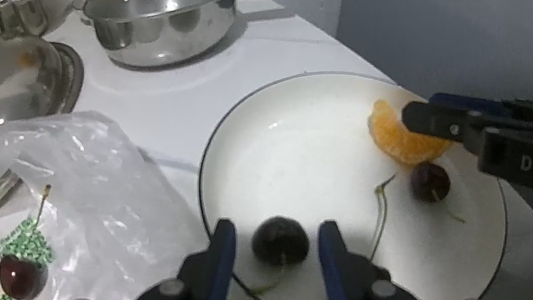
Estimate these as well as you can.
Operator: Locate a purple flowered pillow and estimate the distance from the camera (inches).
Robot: I can't spot any purple flowered pillow.
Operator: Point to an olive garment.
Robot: This photo doesn't show any olive garment.
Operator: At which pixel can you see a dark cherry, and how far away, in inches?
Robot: (279, 245), 5.4 inches
